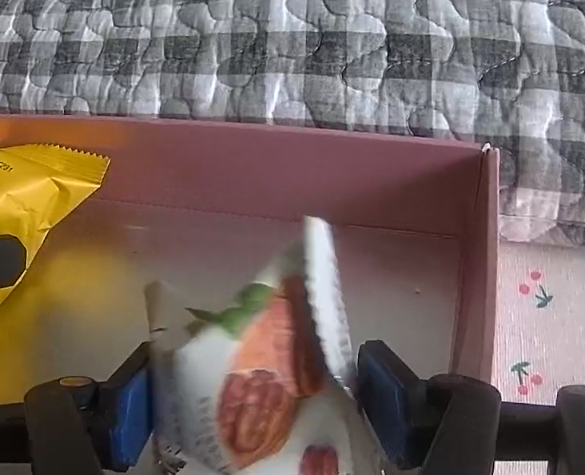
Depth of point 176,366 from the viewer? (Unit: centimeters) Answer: About 11.0 cm
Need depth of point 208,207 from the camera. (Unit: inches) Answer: About 8.9 in
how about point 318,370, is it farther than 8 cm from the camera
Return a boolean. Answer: True
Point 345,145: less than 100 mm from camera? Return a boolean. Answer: False
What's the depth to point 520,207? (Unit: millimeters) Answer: About 196 mm
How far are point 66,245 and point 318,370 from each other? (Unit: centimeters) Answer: About 15.2 cm
